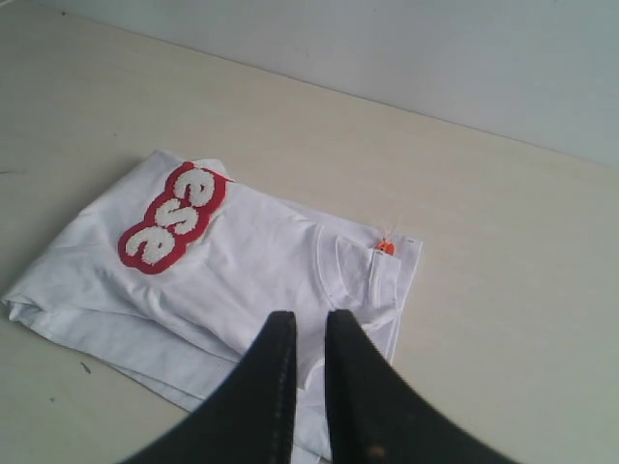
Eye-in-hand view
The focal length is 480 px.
| length (the red logo) | 12.2 cm |
| range to the red logo | 47.4 cm |
